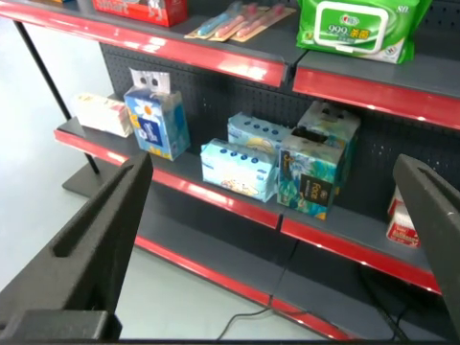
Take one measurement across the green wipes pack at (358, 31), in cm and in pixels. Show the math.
True size ≈ 18.6 cm
Endpoints: (299, 31), (413, 31)
Size in pixels = 413 - 299 = 114 px
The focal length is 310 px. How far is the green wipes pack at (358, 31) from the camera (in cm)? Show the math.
Depth = focal length * true size / size in pixels = 310 * 18.6 / 114 = 50.6 cm
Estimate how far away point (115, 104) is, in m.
0.978
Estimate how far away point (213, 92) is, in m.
0.987
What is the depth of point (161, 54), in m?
0.627
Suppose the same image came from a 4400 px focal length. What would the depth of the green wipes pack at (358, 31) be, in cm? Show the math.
Depth = focal length * true size / size in pixels = 4400 * 18.6 / 114 = 717.9 cm
